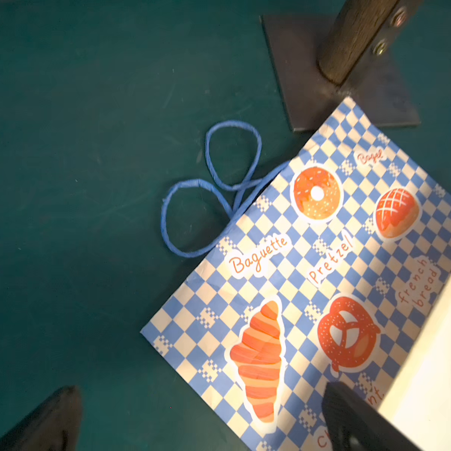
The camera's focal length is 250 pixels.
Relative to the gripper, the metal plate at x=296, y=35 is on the right.
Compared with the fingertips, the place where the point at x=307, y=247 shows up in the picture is higher.
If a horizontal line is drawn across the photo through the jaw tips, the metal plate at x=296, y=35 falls above it.
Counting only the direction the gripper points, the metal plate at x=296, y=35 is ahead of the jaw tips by 0.274 metres.
